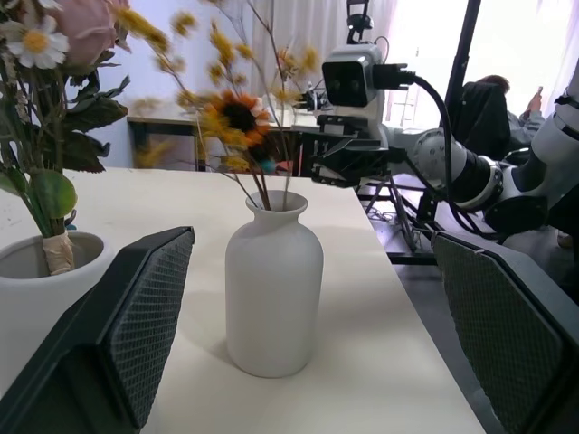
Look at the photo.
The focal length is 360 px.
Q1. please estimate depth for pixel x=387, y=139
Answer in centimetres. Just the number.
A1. 35.1

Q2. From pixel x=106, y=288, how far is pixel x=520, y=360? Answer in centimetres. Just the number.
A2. 7.8

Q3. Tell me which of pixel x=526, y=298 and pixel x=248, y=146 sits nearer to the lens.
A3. pixel x=526, y=298

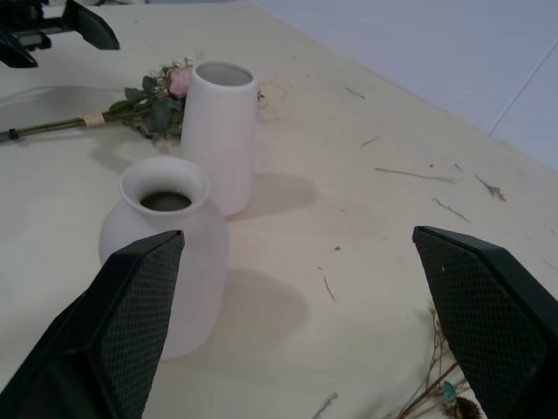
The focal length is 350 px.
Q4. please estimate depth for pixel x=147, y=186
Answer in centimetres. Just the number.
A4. 19.5

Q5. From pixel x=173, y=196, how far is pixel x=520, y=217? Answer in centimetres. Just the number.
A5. 45.9

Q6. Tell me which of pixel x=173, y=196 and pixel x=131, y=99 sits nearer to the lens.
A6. pixel x=173, y=196

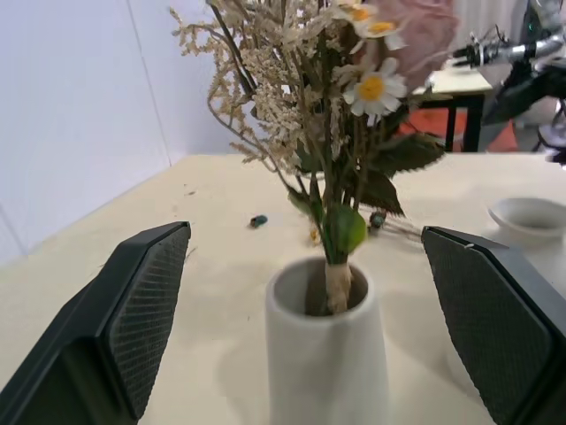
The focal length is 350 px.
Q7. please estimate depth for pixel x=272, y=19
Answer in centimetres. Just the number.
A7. 13.1

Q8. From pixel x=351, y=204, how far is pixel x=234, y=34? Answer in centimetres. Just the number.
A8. 8.8

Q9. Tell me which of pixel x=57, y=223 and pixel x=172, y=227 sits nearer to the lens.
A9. pixel x=172, y=227

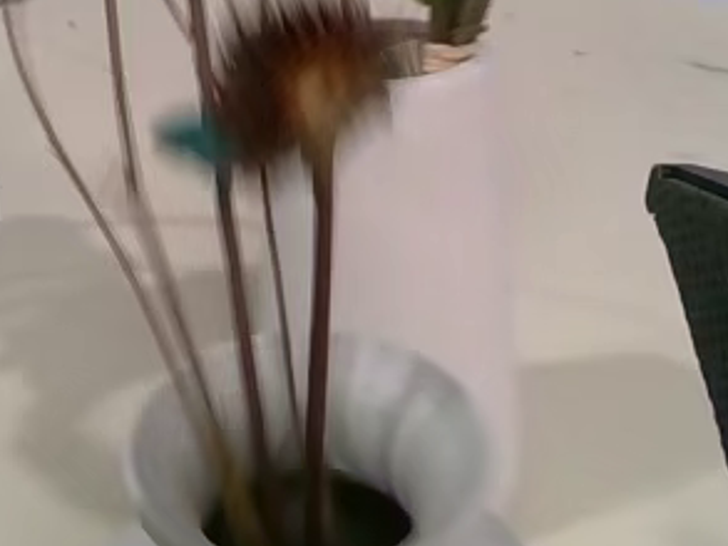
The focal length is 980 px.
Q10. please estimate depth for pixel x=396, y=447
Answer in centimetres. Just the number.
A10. 23.2

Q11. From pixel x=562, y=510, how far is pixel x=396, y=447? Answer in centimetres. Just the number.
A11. 8.6

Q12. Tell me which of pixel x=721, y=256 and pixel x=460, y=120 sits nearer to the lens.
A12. pixel x=721, y=256

